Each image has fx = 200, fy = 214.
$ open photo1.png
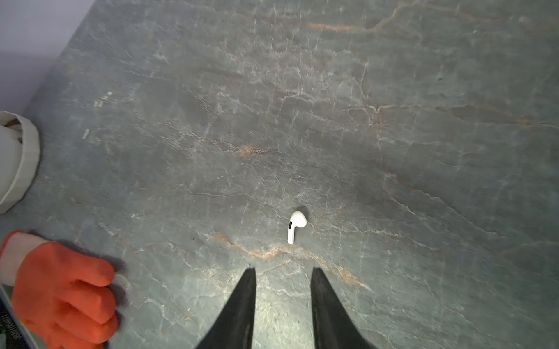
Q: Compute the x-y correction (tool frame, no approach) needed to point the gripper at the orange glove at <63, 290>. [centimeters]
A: Needs 26.2 centimetres to the left and 14.2 centimetres down to point at the orange glove at <63, 290>.
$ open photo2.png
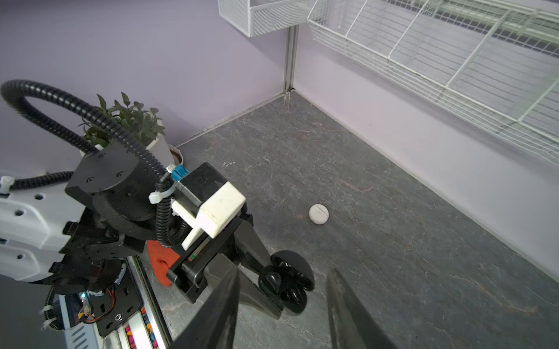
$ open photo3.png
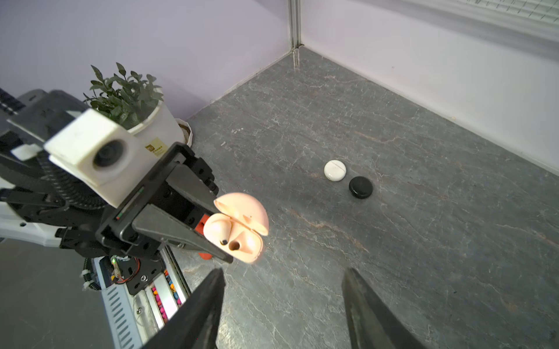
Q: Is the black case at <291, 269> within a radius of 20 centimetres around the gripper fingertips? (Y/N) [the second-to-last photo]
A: Y
